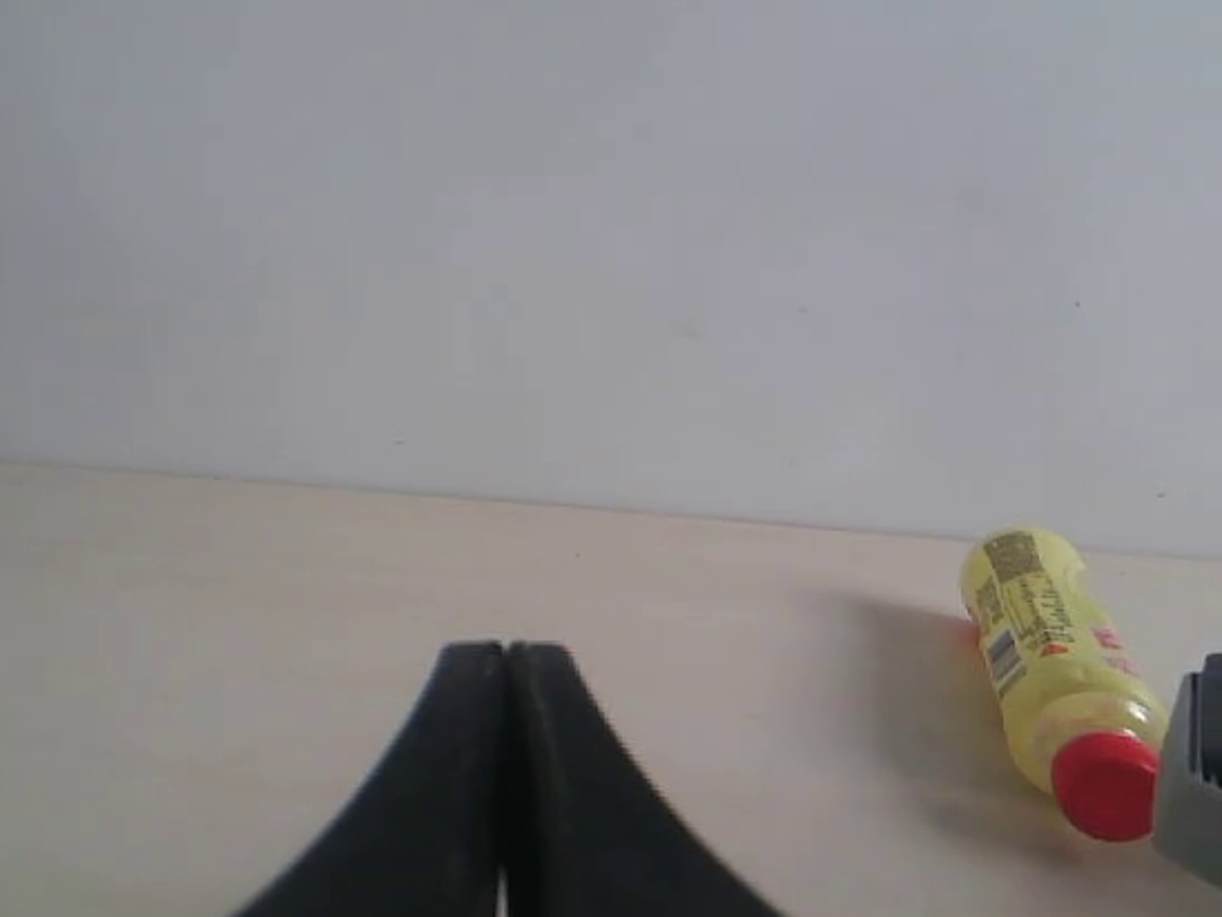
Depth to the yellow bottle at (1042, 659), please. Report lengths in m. It's about 0.487 m away.
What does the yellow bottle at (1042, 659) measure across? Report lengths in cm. About 5.9 cm, judging by the image.
